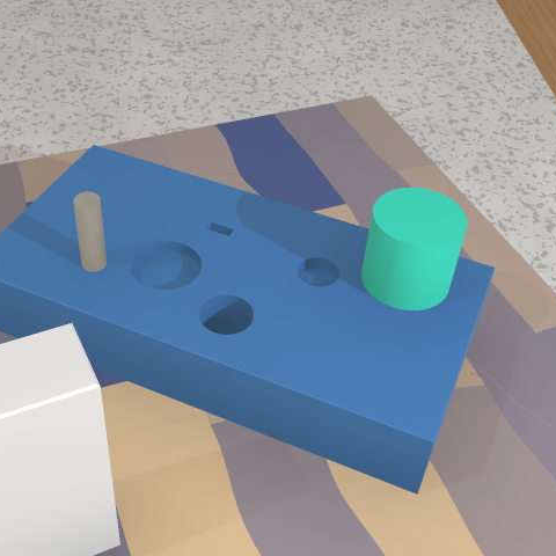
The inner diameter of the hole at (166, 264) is 2.9 centimeters.
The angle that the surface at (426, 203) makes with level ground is 0°.
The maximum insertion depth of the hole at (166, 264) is 0.5 centimeters.
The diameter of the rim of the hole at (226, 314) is 2.1 centimeters.
